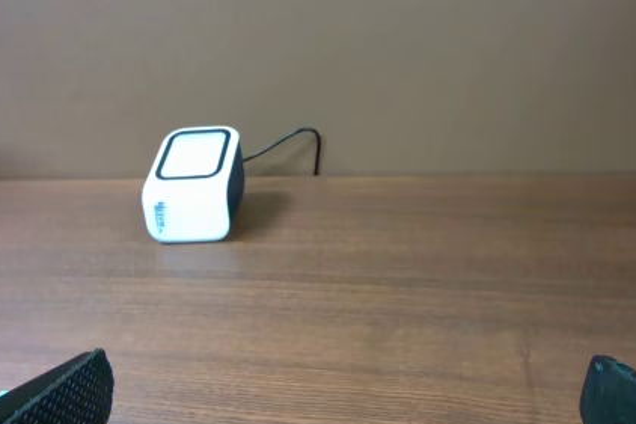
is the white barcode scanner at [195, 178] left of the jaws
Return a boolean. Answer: True
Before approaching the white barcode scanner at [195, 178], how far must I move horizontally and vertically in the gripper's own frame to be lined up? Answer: Left: 15.6 cm / down: 11.7 cm.
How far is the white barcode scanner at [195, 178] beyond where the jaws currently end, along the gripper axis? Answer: 38.5 cm.
